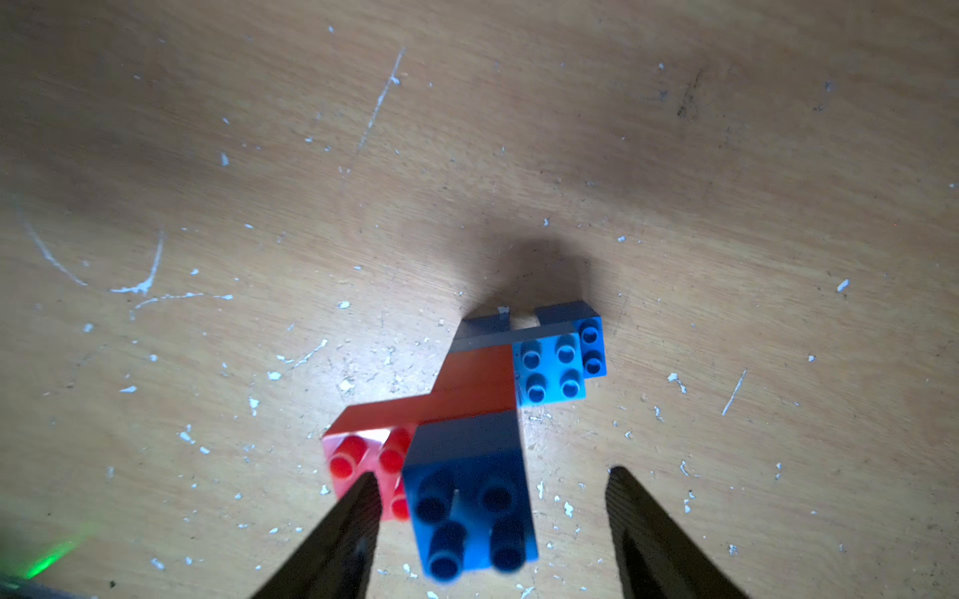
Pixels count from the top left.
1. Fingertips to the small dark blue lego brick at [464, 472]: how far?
2.0 cm
